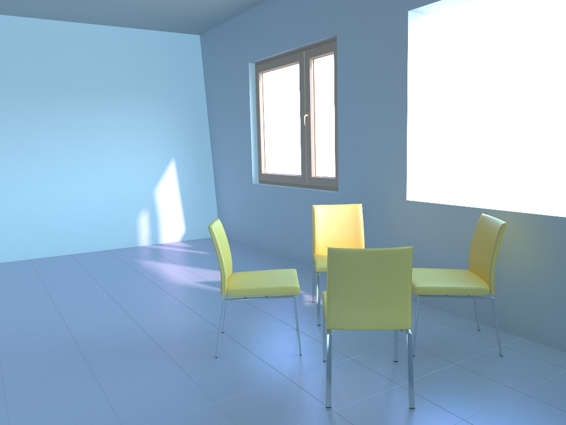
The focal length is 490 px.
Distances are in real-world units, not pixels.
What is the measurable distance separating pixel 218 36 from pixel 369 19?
8.53 ft

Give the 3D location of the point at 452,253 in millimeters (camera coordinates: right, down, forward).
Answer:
(1085, 264, 3139)

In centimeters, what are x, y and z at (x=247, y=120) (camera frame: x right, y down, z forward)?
(-38, -99, 527)

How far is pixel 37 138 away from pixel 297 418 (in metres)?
4.37

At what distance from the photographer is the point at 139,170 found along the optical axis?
223 inches

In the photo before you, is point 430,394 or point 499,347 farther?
point 499,347

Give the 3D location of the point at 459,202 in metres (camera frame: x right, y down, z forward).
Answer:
(1.15, -0.06, 3.21)

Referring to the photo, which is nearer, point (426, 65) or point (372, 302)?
point (372, 302)

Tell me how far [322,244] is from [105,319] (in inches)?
60.5

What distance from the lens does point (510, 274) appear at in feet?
9.20

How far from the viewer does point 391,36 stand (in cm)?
341

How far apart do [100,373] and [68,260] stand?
2892mm

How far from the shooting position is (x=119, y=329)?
3.07m

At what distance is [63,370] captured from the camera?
2.52m

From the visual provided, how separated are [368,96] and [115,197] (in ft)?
10.5

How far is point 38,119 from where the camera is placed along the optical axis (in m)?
5.13

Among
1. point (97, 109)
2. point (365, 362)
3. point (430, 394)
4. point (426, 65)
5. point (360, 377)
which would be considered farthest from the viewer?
point (97, 109)

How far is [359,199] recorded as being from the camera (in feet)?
12.7

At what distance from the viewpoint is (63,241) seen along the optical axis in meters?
5.29

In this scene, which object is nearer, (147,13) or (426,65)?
(426,65)

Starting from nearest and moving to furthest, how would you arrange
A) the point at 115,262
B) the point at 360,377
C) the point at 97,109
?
the point at 360,377
the point at 115,262
the point at 97,109

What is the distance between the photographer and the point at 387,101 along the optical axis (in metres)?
3.50

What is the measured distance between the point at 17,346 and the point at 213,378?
4.23ft
